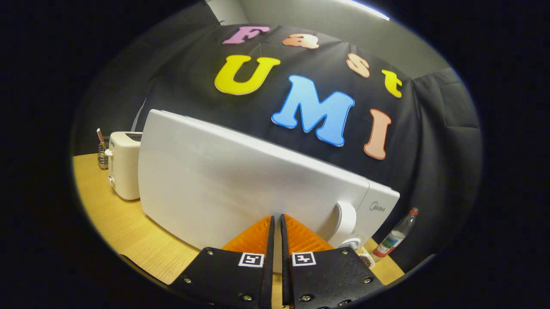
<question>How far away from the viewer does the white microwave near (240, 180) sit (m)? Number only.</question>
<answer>0.126</answer>
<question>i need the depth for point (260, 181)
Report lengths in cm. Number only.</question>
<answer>12.6</answer>
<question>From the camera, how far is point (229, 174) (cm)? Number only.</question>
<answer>12.5</answer>
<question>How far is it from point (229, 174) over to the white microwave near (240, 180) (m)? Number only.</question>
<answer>0.013</answer>
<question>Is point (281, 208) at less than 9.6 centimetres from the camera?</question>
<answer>no</answer>
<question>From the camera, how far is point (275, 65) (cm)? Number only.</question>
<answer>55.6</answer>
